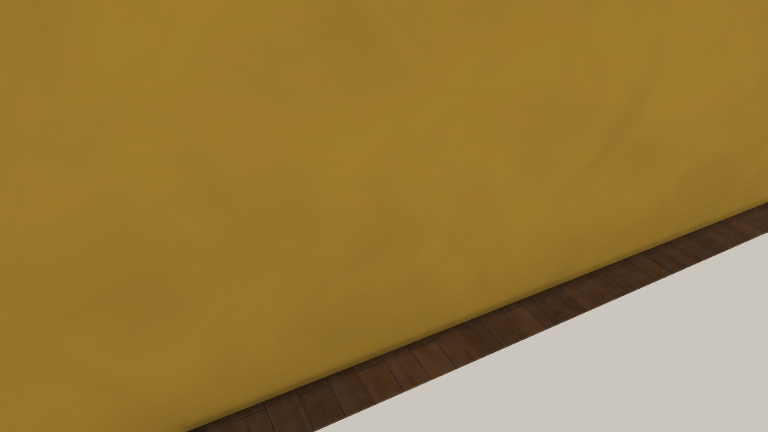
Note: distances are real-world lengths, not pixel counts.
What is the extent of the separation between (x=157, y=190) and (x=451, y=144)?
0.653 meters

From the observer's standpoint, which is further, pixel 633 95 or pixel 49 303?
pixel 633 95

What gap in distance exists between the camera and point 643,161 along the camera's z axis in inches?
64.88

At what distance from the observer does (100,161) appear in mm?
835

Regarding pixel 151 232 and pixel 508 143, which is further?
pixel 508 143

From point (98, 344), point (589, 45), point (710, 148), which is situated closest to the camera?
point (98, 344)

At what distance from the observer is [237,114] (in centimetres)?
90.5

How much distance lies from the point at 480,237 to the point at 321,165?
590 mm

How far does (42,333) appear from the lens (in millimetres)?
946

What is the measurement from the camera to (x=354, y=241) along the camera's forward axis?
1210mm

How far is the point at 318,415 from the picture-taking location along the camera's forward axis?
1331 mm

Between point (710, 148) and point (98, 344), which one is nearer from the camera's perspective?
point (98, 344)

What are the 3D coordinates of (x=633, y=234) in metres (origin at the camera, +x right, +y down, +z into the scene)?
(0.938, 0.070, 1.883)

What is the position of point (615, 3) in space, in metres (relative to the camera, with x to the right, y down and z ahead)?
(0.561, -0.515, 1.212)

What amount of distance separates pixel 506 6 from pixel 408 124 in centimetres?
32.2

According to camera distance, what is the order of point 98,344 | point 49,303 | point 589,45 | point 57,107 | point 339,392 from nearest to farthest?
point 57,107 → point 49,303 → point 98,344 → point 589,45 → point 339,392

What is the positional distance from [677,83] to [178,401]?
1.648 metres

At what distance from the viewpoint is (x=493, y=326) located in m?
1.625

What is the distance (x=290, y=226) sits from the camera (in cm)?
109.4

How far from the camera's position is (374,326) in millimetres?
1421

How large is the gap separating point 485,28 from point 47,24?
2.594 feet

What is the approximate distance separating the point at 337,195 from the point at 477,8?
0.490 m

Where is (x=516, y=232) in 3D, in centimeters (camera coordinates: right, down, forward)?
(40.0, 5.0, 151.3)
